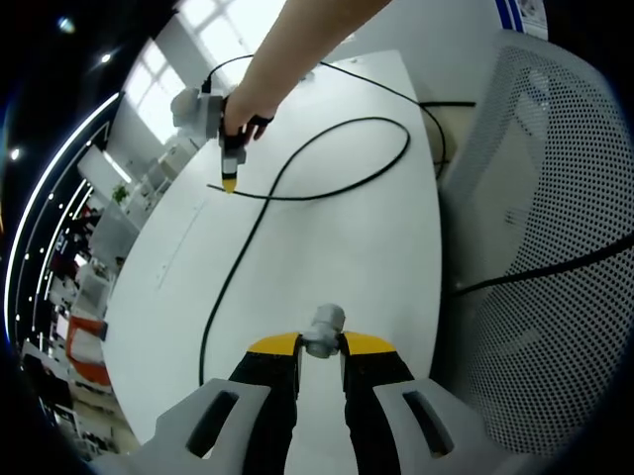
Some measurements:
Question: Can you tell me which is farther away, point (468, 263) or point (417, 118)? Tell me briefly.
Answer: Looks like point (417, 118).

Question: I want to know how far point (182, 200) is from the camera. In cm, please. Tell me briefly.
Answer: Roughly 63.8 cm.

Question: How far off is point (300, 192) from whoever took this picture in cm? Tell me briefly.
Answer: It's roughly 36.7 cm from the lens.

Question: Who's closer to the camera, point (280, 295) or point (317, 406)? Tell me briefly.
Answer: Point (317, 406).

Question: Estimate the distance from the camera to point (313, 339). In cm, please. Tell me briefly.
Answer: It's 10.0 cm away.

Question: Quick check: how far is point (417, 118) from point (300, 192) in cm? Tell me briefly.
Answer: Roughly 31.5 cm.

